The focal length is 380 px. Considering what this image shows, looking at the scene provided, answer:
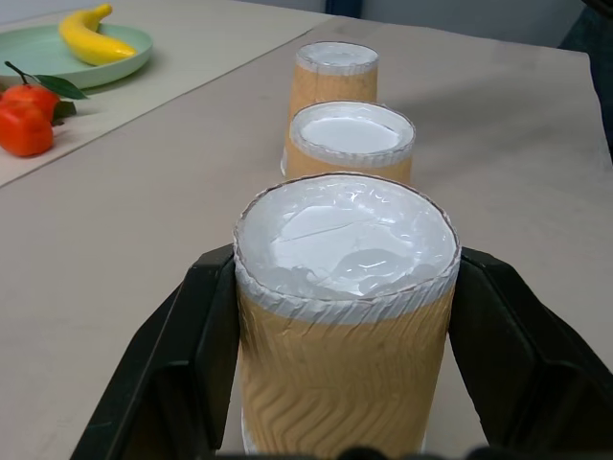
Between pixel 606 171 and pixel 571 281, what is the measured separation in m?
0.151

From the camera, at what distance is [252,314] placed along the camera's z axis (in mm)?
79

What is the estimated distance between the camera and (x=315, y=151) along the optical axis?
0.480 ft

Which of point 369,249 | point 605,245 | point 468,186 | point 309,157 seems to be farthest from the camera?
point 468,186

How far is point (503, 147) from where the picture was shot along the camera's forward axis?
31.9 cm

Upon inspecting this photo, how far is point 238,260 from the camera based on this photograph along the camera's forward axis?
0.083 metres

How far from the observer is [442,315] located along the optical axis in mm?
80

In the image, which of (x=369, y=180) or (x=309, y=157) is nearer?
(x=369, y=180)

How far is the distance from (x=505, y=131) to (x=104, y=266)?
0.340 meters

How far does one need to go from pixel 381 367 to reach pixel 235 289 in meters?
0.036

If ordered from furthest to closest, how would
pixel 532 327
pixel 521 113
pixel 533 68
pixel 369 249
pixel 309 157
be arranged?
pixel 533 68, pixel 521 113, pixel 309 157, pixel 369 249, pixel 532 327

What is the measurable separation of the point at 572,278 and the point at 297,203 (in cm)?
18.5

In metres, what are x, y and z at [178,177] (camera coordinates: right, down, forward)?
(-0.092, -0.039, 0.271)

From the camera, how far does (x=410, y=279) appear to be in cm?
7.7

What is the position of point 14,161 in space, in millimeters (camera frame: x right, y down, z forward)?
(-219, -53, 279)

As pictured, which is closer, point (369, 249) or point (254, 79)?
point (369, 249)

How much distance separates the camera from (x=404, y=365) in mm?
77

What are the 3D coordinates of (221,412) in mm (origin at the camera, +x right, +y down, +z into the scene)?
(-16, 35, 72)

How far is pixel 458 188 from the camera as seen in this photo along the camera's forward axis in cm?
26.9

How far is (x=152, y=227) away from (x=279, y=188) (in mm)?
151

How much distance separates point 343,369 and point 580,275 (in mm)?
198

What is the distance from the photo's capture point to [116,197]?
0.251 meters

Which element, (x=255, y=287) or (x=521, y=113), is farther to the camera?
(x=521, y=113)
